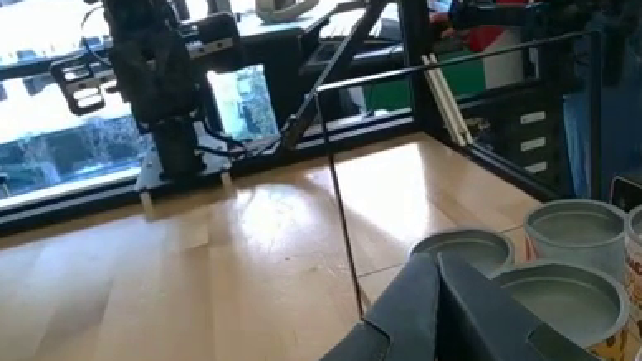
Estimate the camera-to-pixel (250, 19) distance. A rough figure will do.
around 1411 mm

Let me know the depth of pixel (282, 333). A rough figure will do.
around 410 mm

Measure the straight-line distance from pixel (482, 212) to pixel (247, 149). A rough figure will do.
around 404 mm

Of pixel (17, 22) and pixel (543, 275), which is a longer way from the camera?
pixel (17, 22)

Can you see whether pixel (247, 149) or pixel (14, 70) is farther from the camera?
pixel (14, 70)

